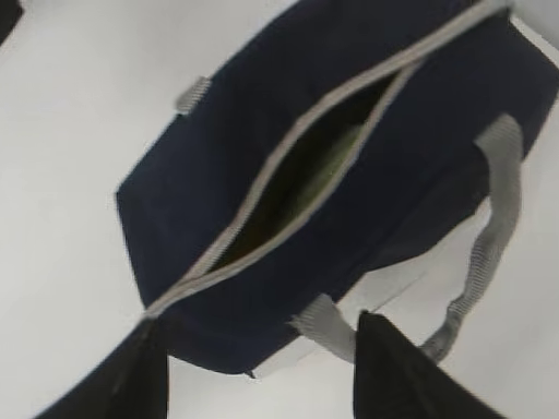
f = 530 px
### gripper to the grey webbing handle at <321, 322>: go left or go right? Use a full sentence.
Compared with the jaws, the grey webbing handle at <321, 322> is off to the right.

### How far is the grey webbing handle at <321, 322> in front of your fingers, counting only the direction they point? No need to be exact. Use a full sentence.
The forward distance from the fingertips along the gripper's axis to the grey webbing handle at <321, 322> is 96mm.

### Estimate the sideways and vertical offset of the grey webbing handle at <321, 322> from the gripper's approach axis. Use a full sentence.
Aligning the claw with the grey webbing handle at <321, 322> in the gripper's frame takes 28mm to the right and 54mm down.

